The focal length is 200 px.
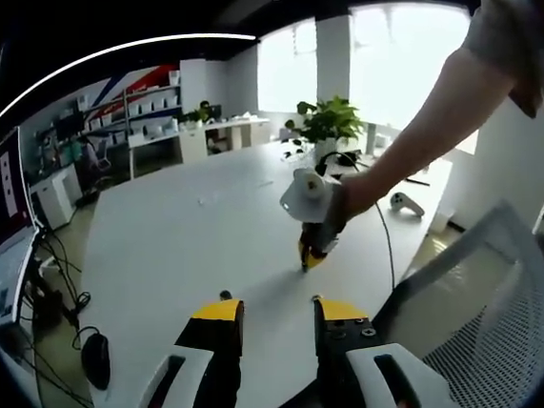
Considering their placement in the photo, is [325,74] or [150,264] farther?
[325,74]

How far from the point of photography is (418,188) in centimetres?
74.8

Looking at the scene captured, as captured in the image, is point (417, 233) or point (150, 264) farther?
point (417, 233)

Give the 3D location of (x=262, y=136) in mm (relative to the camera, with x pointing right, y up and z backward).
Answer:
(-168, 1171, -3392)

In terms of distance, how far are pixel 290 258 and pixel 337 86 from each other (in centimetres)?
295.7

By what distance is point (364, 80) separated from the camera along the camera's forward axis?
2.32 metres

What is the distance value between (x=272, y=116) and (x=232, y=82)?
7.107ft

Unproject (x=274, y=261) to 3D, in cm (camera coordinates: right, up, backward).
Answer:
(0.6, -12.2, -41.7)

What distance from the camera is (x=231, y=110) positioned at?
217.04 inches

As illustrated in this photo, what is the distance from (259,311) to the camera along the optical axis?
309mm

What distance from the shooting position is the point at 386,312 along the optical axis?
282 mm

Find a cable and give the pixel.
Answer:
(389, 236)

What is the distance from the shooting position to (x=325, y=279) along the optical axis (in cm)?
36.5

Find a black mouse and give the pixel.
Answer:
(95, 358)

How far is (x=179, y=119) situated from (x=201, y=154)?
983 millimetres

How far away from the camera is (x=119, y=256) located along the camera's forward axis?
417 mm

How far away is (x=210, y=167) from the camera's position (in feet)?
3.32

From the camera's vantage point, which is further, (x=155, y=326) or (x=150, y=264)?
(x=150, y=264)

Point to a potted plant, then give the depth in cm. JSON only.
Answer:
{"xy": [333, 122], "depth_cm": 94.9}

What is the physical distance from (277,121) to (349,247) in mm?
4137
